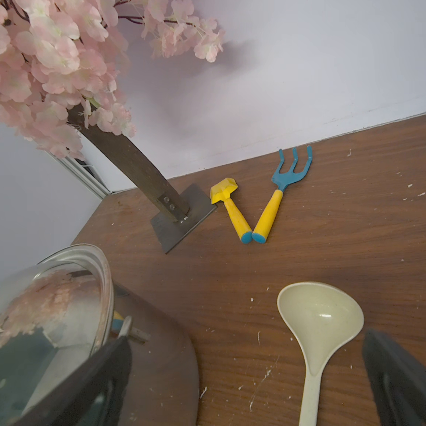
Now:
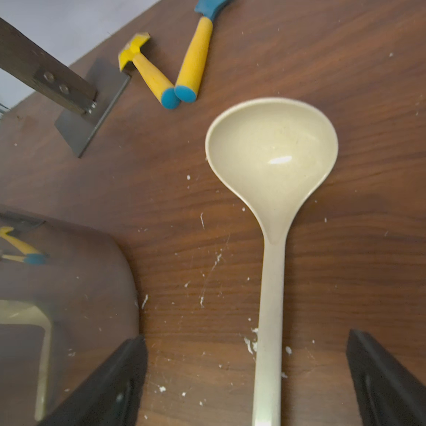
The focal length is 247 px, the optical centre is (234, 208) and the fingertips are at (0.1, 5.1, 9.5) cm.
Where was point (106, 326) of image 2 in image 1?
[167, 403]
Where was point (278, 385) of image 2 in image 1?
out of view
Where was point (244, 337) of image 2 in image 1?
out of view
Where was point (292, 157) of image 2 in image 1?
[332, 316]
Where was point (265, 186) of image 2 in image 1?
[311, 330]
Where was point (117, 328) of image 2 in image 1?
[176, 407]
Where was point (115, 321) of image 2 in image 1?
[174, 400]
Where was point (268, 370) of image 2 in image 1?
out of view
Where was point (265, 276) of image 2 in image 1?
[304, 399]
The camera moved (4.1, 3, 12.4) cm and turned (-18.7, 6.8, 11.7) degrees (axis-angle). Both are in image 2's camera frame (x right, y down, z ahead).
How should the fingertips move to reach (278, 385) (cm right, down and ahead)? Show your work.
Match in image 1: out of view, so can't triangulate
Estimated depth ≈ 15.5 cm
Right of the camera ≈ 2.7 cm
Down from the camera ≈ 10.3 cm
Offset = (right, down, depth) − fingertips = (2.7, 10.3, 15.5) − (0.1, 5.1, 9.5) = (2.6, 5.2, 6.0) cm
Between the fingers? no
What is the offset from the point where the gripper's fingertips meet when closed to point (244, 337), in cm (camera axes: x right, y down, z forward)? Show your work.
Match in image 1: out of view, so can't triangulate
Estimated depth ≈ 18.3 cm
Right of the camera ≈ 0.7 cm
Down from the camera ≈ 8.9 cm
Offset = (right, down, depth) − fingertips = (0.7, 8.9, 18.3) − (0.1, 5.1, 9.5) = (0.6, 3.8, 8.8) cm
Between the fingers? no
